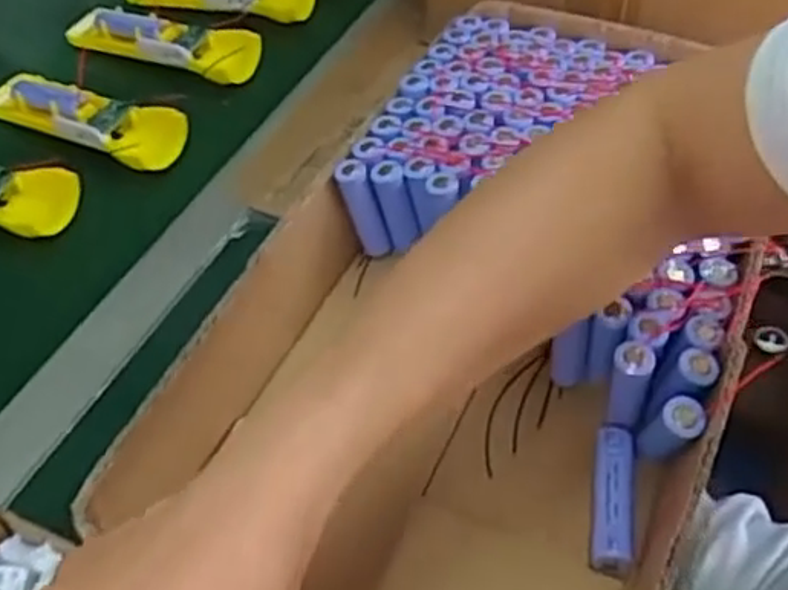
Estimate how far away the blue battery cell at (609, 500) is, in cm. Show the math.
Edge pixels: (614, 425), (611, 574)
True size ≈ 7.0 cm
Apparent size = √((614 − 611)² + (574 − 425)²) = 149 px
Focal length ≈ 900 px
Depth = focal length × true size ÷ apparent size = 900 × 7.0 ÷ 149 = 42.3 cm
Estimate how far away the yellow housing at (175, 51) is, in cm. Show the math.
Edge pixels: (67, 29), (260, 61)
True size ≈ 15.1 cm
Apparent size = √((260 − 67)² + (61 − 29)²) = 196 px
Depth = focal length × true size ÷ apparent size = 900 × 15.1 ÷ 196 = 69.3 cm
